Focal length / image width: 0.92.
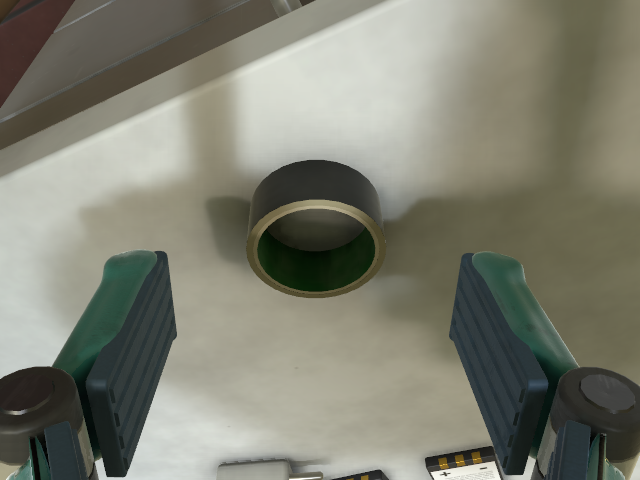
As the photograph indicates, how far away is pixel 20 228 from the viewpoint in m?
0.180

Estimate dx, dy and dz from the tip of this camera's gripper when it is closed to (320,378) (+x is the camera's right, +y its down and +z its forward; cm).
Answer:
(0.1, 3.8, 10.4)

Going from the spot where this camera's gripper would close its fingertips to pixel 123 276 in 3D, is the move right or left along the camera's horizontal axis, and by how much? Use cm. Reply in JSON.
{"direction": "left", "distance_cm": 4.0}

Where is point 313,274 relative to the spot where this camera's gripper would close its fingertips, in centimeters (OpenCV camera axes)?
(-0.1, -0.7, 4.6)

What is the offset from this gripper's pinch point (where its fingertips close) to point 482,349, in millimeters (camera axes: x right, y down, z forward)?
(35, 5, -12)

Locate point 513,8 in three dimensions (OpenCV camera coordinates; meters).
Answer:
(0.044, -0.053, 0.135)

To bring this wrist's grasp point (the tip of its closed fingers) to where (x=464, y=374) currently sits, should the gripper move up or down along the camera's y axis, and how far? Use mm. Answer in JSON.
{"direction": "down", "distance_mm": 37}

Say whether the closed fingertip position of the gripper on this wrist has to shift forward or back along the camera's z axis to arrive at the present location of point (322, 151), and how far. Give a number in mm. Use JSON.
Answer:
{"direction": "forward", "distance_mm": 27}

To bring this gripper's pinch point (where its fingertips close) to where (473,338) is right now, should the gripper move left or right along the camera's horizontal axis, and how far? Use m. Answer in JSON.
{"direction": "right", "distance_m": 0.035}

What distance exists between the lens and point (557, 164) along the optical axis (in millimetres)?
167

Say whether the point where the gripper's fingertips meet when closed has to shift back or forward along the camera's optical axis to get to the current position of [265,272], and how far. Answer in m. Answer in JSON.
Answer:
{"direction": "forward", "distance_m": 0.035}

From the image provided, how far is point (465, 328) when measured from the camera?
13.5 cm

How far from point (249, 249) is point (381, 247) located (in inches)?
1.44

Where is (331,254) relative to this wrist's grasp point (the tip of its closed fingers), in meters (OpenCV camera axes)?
(0.005, -0.013, 0.052)

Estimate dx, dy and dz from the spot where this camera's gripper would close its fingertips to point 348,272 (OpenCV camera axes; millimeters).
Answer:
(10, -8, 43)

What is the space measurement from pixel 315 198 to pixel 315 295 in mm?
37

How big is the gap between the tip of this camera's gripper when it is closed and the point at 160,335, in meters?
0.035

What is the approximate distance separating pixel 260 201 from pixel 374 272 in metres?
0.039

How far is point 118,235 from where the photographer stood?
182mm

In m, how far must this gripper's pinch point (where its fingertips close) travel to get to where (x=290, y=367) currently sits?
0.104
